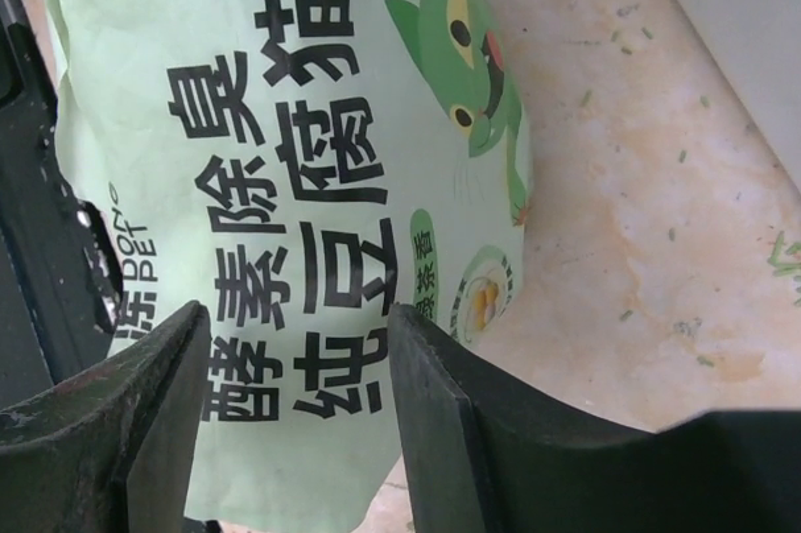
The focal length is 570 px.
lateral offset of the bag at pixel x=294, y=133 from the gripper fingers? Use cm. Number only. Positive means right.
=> -0.1
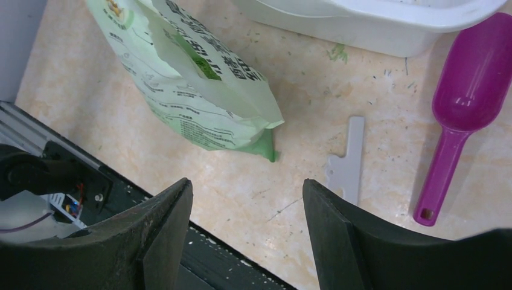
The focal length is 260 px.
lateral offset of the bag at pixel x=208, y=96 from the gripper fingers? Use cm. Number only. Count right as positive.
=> -2.9
